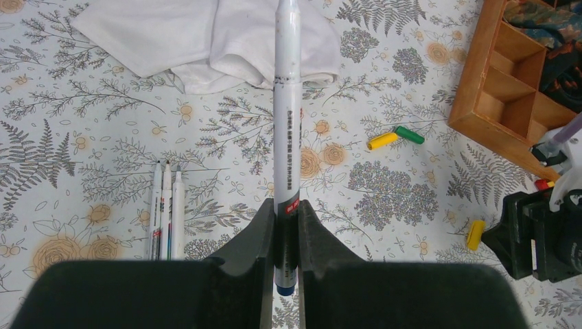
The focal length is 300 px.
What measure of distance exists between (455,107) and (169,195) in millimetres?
409

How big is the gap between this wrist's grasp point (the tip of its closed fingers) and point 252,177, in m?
0.209

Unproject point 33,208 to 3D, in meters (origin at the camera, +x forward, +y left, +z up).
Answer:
(0.297, 0.264, -0.042)

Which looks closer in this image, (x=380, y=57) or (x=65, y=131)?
(x=65, y=131)

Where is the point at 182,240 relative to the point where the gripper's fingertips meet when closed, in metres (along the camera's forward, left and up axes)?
(0.167, 0.116, -0.060)

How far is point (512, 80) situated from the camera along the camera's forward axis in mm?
421

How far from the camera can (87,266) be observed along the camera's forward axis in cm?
3.4

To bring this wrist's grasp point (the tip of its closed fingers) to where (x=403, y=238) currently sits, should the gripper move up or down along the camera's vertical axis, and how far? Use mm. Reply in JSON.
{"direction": "down", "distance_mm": 73}

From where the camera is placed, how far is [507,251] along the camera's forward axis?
339 mm

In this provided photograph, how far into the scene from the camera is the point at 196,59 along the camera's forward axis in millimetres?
343

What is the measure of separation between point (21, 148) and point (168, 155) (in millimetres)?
146

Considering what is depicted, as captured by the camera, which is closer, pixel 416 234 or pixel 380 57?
pixel 416 234

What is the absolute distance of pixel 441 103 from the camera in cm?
43.8

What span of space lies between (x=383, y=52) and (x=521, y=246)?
0.305m

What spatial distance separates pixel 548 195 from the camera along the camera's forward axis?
29.0cm

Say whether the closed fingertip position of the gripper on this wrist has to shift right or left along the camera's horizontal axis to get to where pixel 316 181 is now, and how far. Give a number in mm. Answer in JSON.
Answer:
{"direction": "right", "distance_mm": 33}

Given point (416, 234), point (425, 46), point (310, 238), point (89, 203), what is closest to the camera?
point (310, 238)

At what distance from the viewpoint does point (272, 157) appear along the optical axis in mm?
363

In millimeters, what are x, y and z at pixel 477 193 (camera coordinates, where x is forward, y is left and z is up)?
(416, -262, -38)

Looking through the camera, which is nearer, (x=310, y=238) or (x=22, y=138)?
(x=310, y=238)

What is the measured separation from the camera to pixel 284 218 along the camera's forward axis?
11.5 centimetres

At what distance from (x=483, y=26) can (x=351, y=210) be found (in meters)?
0.377

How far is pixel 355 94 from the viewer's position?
41.0cm

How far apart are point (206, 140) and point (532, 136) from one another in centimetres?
49.0

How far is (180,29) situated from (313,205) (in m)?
0.262

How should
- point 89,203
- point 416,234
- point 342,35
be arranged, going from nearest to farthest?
1. point 89,203
2. point 416,234
3. point 342,35

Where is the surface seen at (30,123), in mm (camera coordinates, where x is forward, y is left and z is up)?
(315, 283, 47)
